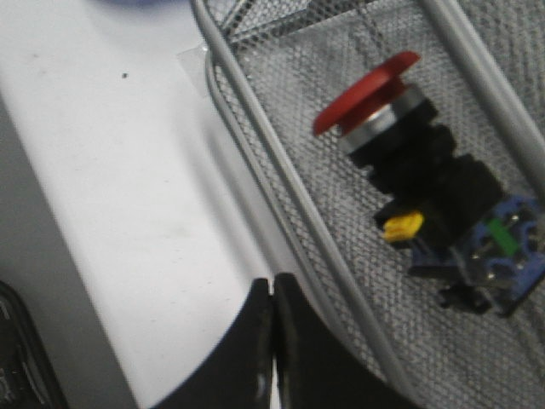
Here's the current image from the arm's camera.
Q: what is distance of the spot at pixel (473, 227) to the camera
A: 0.154 meters
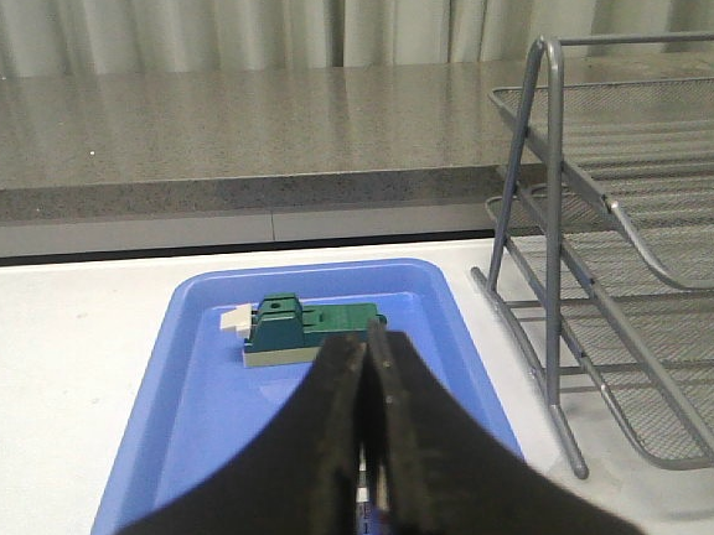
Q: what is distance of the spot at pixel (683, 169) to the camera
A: 0.476 meters
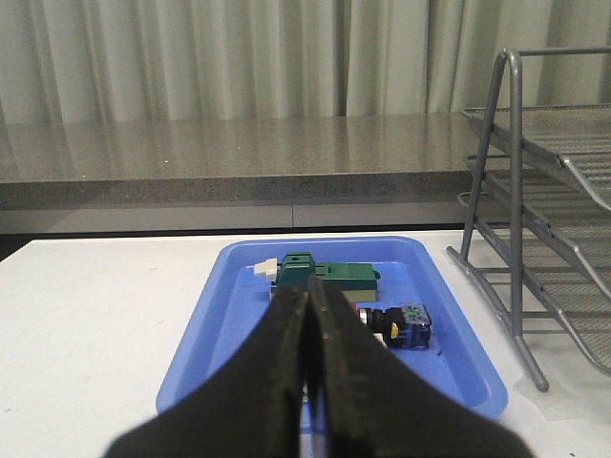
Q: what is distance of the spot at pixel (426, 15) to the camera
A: 1.150 meters
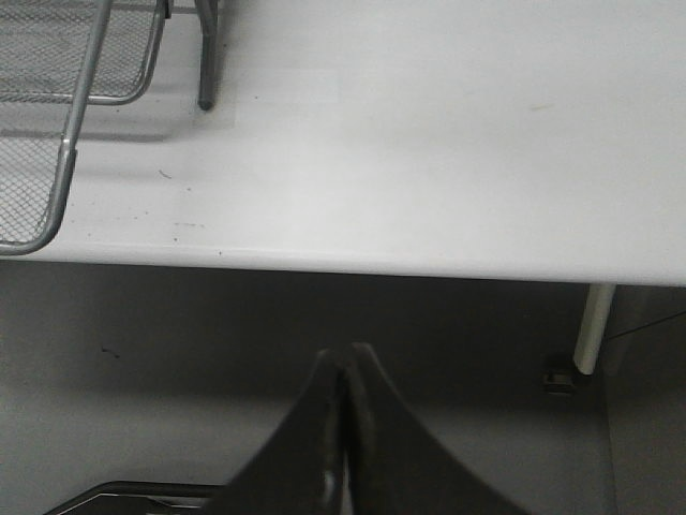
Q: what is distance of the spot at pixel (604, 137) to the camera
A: 0.375 meters
